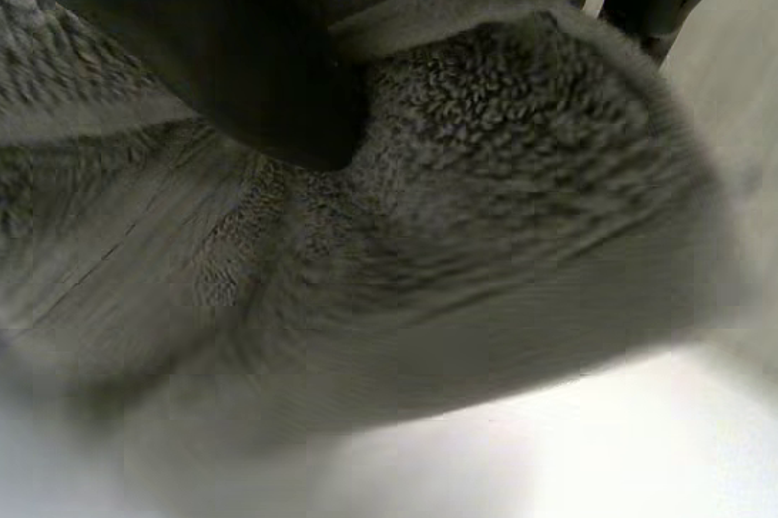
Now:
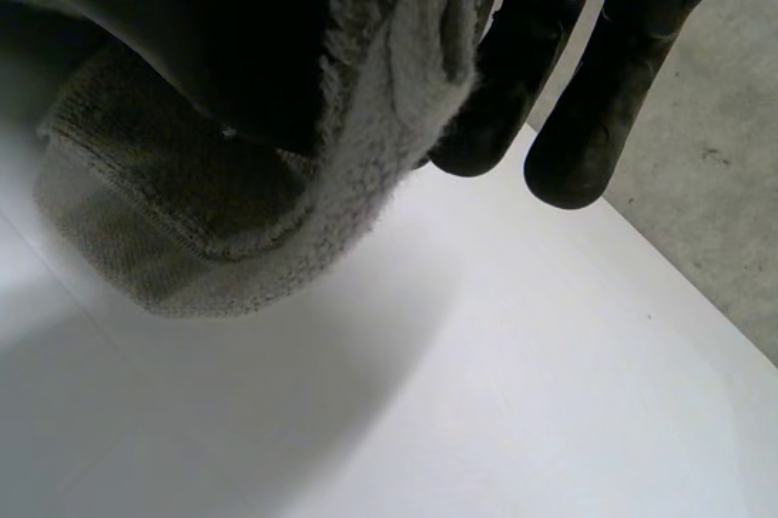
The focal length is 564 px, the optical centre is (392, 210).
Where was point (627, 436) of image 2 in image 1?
out of view
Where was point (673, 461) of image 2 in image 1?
out of view
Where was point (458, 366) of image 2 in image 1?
out of view
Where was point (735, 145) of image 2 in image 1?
out of view
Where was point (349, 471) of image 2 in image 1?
out of view
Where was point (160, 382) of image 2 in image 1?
out of view
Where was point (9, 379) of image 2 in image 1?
out of view
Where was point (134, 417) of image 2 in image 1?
out of view
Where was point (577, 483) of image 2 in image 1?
out of view
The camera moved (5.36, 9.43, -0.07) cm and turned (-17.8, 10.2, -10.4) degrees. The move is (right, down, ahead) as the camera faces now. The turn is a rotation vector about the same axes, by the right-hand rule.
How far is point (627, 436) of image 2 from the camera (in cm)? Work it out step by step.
Same point in image 1: out of view, so can't triangulate
Depth ≈ 28.1 cm
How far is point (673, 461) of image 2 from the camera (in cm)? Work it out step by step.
Same point in image 1: out of view, so can't triangulate
Depth ≈ 29.3 cm
